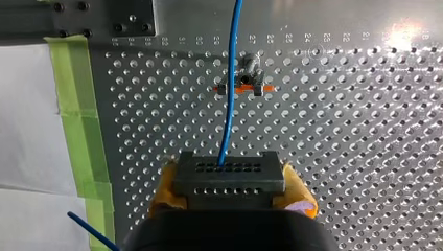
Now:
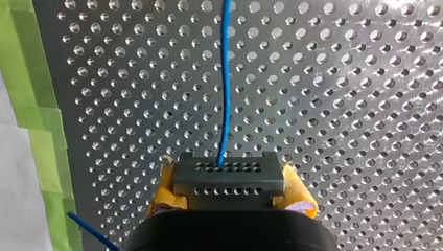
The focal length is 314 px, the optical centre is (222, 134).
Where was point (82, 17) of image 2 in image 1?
[132, 121]
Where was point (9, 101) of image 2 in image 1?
[73, 178]
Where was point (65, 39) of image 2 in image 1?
[119, 135]
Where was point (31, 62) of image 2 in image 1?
[93, 150]
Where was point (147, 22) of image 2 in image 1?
[178, 124]
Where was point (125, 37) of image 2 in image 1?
[162, 133]
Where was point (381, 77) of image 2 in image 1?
[345, 158]
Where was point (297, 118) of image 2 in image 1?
hidden
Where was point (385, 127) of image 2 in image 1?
[352, 192]
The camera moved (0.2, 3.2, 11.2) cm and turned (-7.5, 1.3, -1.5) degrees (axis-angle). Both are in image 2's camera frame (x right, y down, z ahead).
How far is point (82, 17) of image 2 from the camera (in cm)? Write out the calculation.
In image 1: (132, 121)
Lens distortion: small
Corrected for the turn = (132, 121) rotated by (7.5, -1.3, 1.5) degrees = (124, 77)
Parallax in y = 77 - 17 = 60 px
Pixels from centre = 77 - 134 = -57 px
Depth = (focal length × move down - pixels from centre × move ahead) / parallax = (314 × 3.2 - (-57) × 11.2) / 60 = (1004.8 - (-638.4)) / 60 = 1643.2 / 60 = 27.4 cm
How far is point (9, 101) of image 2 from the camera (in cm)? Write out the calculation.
In image 1: (73, 178)
Lens distortion: small
Corrected for the turn = (73, 178) rotated by (7.5, -1.3, 1.5) degrees = (65, 133)
Parallax in x = 65 - 9 = 56 px
Pixels from centre = 65 - 222 = -157 px
Depth = (focal length × move right - pixels from centre × move ahead) / parallax = (314 × 0.2 - (-157) × 11.2) / 56 = (62.8 - (-1758.4)) / 56 = 1821.2 / 56 = 32.5 cm
